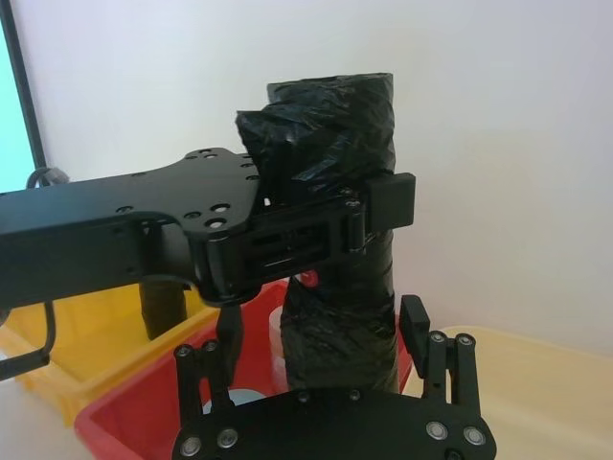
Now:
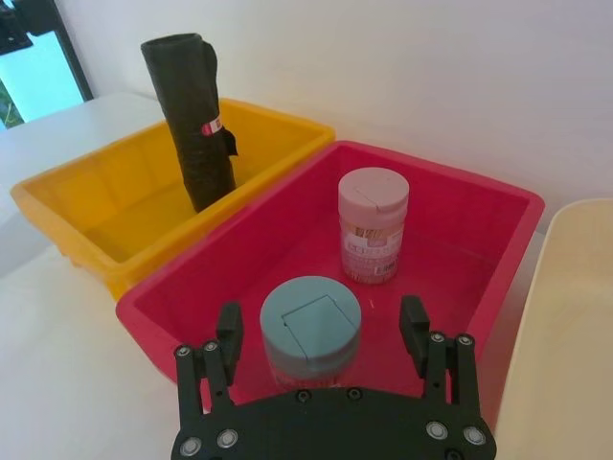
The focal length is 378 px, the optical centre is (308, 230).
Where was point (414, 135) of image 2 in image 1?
hidden
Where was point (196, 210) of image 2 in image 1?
[150, 338]
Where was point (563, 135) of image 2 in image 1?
[438, 279]
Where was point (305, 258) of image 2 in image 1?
[242, 380]
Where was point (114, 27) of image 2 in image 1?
[95, 178]
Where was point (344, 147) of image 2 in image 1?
[278, 285]
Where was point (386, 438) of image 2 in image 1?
on the gripper
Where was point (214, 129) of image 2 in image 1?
hidden
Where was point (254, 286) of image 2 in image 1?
hidden
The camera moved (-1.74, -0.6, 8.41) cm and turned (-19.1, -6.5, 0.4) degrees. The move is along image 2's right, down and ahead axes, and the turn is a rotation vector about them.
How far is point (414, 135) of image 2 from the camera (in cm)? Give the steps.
Same point in image 1: hidden, so can't triangulate
Estimated depth ~ 36.2 cm
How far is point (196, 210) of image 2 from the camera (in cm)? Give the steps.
Same point in image 1: (150, 338)
Lens distortion: small
With the camera's turn undone = (150, 338) rotated by (19.1, 6.5, -0.4) degrees = (204, 208)
Parallax in x = 204 - 196 = 8 px, too small to triangulate
Estimated depth ~ 37.7 cm
